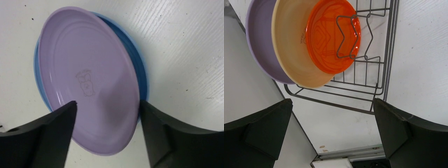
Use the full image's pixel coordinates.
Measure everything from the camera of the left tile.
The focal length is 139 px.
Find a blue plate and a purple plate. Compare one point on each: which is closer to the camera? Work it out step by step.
Blue plate: at (141, 77), depth ≈ 16.5 cm
Purple plate: at (87, 81), depth ≈ 20.5 cm
Compare the depths: 16.5 < 20.5
Closer: blue plate
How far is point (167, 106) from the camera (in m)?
0.195
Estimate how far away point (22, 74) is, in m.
0.292
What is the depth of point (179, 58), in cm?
17.1
